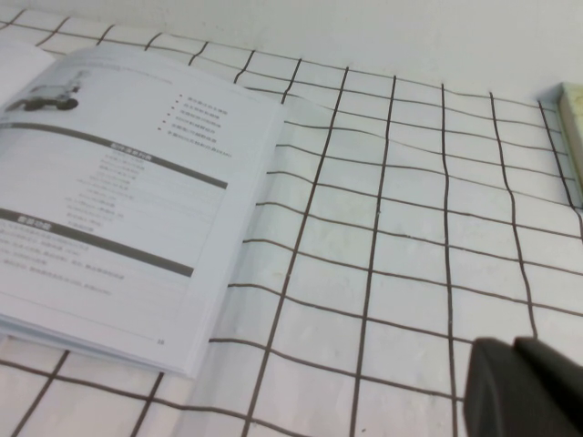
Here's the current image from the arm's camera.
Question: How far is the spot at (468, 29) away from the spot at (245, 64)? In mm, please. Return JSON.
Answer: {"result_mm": 208}

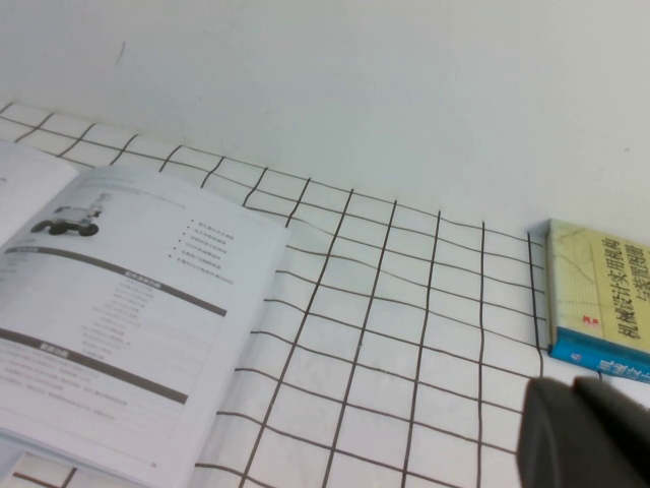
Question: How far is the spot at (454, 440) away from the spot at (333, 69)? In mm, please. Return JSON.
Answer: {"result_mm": 344}

